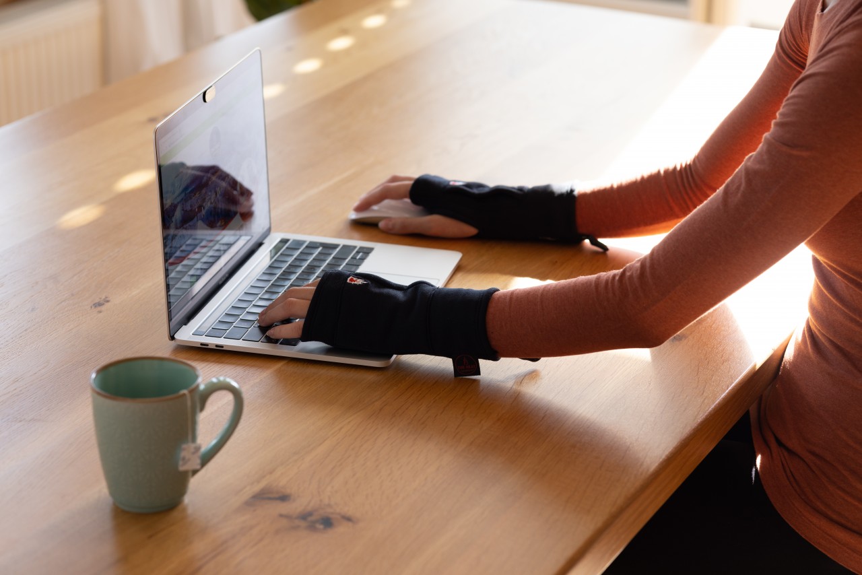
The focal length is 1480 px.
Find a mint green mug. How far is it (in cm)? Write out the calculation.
Pixel: (154, 429)
Edges: (141, 512), (165, 359)
Size in pixels = √((165 - 141)² + (512 - 359)²) = 155 px
Physical size ≈ 11.5 cm
Distance from the camera = focal length × physical size / size in pixels = 1480 × 11.5 / 155 = 109.8 cm
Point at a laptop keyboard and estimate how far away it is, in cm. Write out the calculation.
Pixel: (279, 280)
Edges: (194, 334), (363, 246)
Size in pixels = √((363 - 194)² + (334 - 246)²) = 191 px
Physical size ≈ 18.2 cm
Distance from the camera = focal length × physical size / size in pixels = 1480 × 18.2 / 191 = 141.0 cm
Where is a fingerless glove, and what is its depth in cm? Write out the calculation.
Pixel: (504, 209)
Edges: (410, 191), (607, 248)
Size in pixels = √((607 - 410)² + (248 - 191)²) = 205 px
Physical size ≈ 20.9 cm
Distance from the camera = focal length × physical size / size in pixels = 1480 × 20.9 / 205 = 150.9 cm
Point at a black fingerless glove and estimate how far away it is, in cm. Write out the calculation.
Pixel: (397, 316)
Edges: (310, 308), (483, 326)
Size in pixels = √((483 - 310)² + (326 - 308)²) = 174 px
Physical size ≈ 15.1 cm
Distance from the camera = focal length × physical size / size in pixels = 1480 × 15.1 / 174 = 128.4 cm
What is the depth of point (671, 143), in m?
1.725
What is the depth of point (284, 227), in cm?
153.4
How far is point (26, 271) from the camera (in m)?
1.433
